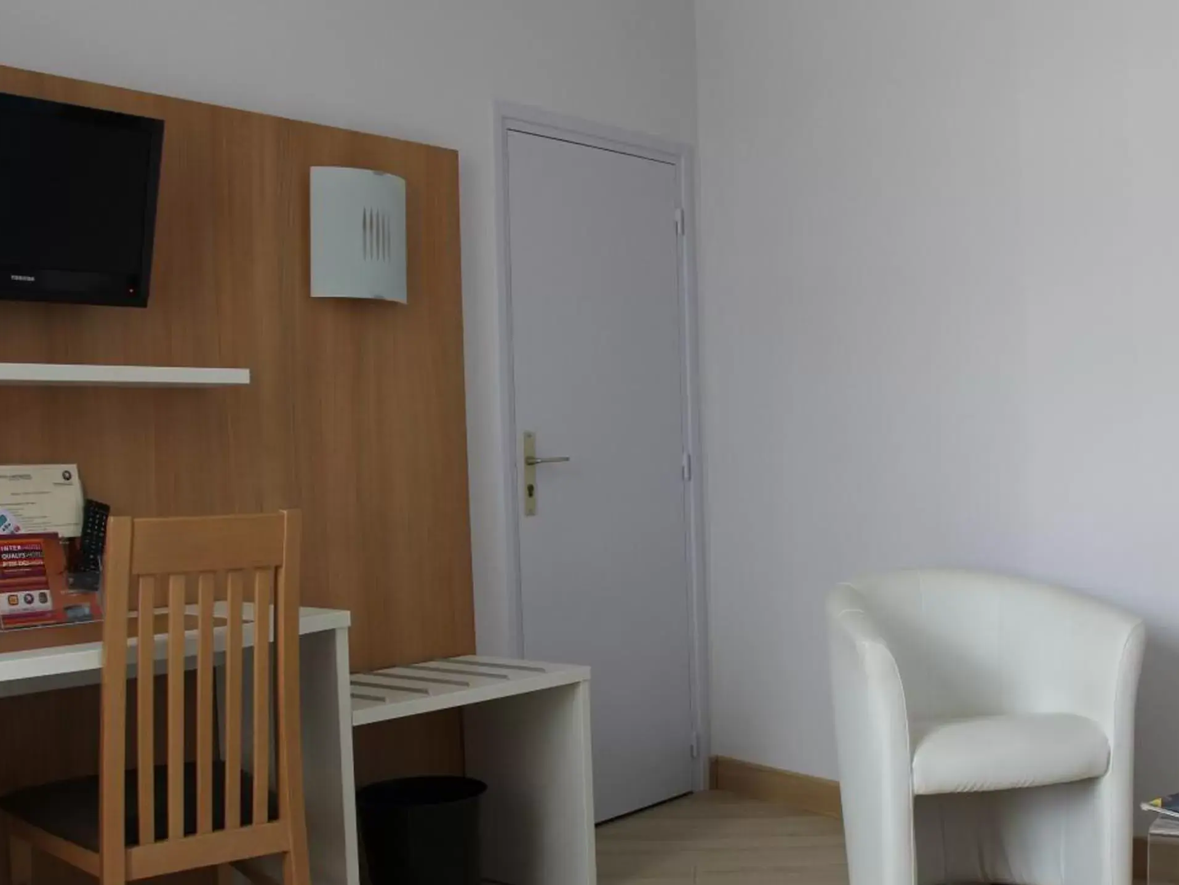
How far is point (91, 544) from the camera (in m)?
2.963
